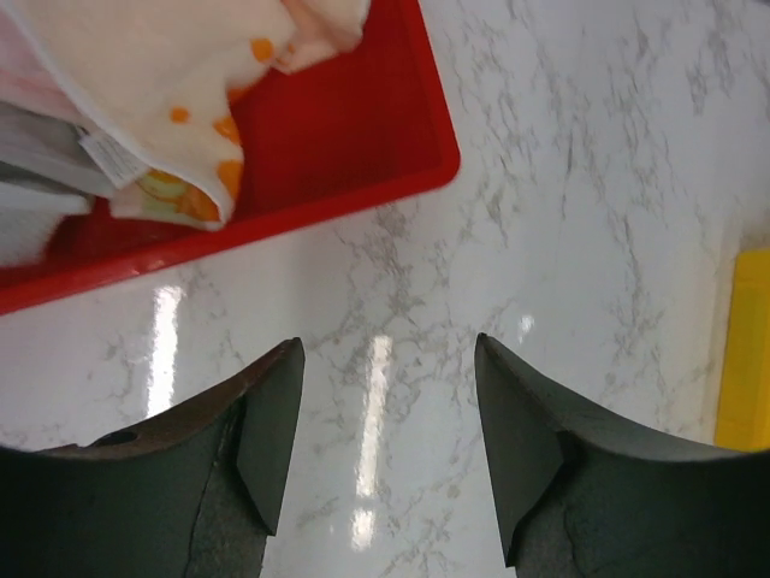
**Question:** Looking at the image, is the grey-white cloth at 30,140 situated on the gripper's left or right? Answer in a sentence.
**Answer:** With respect to the fingers, the grey-white cloth at 30,140 is located on the left.

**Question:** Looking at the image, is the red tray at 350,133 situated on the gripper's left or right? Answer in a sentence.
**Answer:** With respect to the fingers, the red tray at 350,133 is located on the left.

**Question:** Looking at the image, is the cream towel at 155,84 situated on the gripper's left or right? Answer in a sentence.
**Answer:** With respect to the fingers, the cream towel at 155,84 is located on the left.

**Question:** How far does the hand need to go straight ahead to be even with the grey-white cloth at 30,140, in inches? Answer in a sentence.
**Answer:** The along-axis distance from the fingertips to the grey-white cloth at 30,140 works out to 6 in.

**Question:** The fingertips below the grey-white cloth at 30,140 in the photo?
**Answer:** Yes.

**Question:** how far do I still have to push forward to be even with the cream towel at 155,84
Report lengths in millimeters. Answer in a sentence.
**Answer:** Ignoring sideways offset, the cream towel at 155,84 is ahead of the fingertips along the approach axis by 179 mm.

